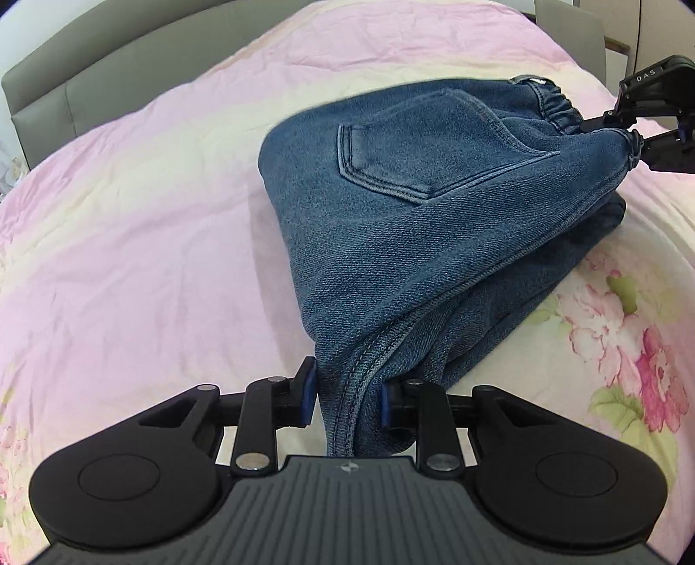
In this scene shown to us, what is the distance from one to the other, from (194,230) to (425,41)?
2.170ft

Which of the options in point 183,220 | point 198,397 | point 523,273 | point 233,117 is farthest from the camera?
point 233,117

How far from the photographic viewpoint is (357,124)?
9.10 inches

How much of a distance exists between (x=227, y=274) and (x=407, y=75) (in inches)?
18.62

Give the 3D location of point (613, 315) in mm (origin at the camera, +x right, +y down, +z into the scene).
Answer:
(189, 18, 172)

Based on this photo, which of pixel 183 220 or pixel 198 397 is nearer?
pixel 198 397

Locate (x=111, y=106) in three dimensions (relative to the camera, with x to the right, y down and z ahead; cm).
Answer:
(-74.3, -57.7, 68.8)

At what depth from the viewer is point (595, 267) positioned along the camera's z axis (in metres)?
0.201

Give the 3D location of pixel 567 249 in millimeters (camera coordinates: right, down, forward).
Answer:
(162, -30, 198)

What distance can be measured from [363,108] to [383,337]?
21.2 cm

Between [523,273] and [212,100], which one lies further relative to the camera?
[212,100]

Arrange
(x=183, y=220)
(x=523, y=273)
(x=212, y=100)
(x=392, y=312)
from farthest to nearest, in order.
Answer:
(x=212, y=100) → (x=183, y=220) → (x=523, y=273) → (x=392, y=312)

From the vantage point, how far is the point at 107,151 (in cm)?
46.7

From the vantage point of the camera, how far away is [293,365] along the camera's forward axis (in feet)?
0.642

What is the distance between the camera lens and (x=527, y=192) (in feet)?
0.466

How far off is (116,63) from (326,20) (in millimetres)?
685

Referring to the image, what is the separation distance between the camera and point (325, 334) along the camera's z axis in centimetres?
12.9

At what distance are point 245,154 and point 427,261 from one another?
0.320m

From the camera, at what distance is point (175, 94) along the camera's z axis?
1.879 feet

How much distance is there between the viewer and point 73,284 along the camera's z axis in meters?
0.268

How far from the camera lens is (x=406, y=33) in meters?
0.576

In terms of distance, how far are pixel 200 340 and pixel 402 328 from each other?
0.156m

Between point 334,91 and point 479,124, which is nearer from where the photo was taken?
point 479,124
